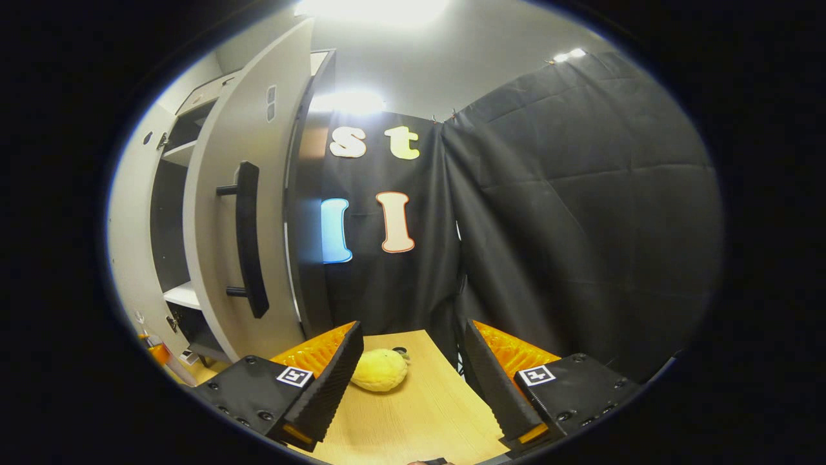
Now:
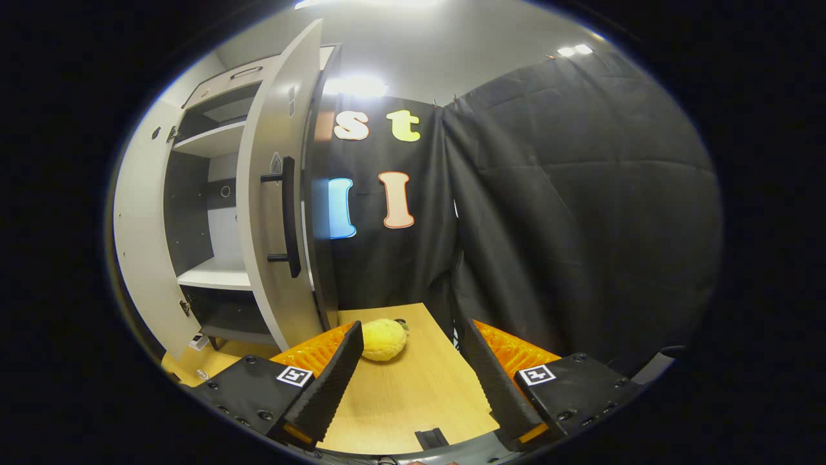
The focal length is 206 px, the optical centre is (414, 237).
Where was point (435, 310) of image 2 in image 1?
[438, 337]
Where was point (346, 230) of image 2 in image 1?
[341, 254]
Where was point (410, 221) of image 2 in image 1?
[410, 244]
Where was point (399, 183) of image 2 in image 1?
[398, 204]
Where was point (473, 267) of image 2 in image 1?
[478, 290]
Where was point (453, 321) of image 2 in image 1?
[457, 346]
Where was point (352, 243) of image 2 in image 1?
[348, 268]
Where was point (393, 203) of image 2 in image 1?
[392, 226]
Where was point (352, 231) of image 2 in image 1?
[348, 255]
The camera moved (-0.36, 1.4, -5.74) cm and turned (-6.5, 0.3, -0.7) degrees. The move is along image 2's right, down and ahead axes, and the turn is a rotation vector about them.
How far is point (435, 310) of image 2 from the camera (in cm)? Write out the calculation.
Match in image 1: (438, 337)
Lens distortion: too large to triangulate
Depth by eye ≈ 108.8 cm
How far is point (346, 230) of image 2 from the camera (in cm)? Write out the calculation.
Match in image 1: (341, 254)
Lens distortion: small
Corrected for the turn = (341, 254) rotated by (6.5, -0.3, 0.7) degrees = (340, 230)
Shift in x = 340 - 346 = -6 px, too small to triangulate
Depth by eye ≈ 83.8 cm
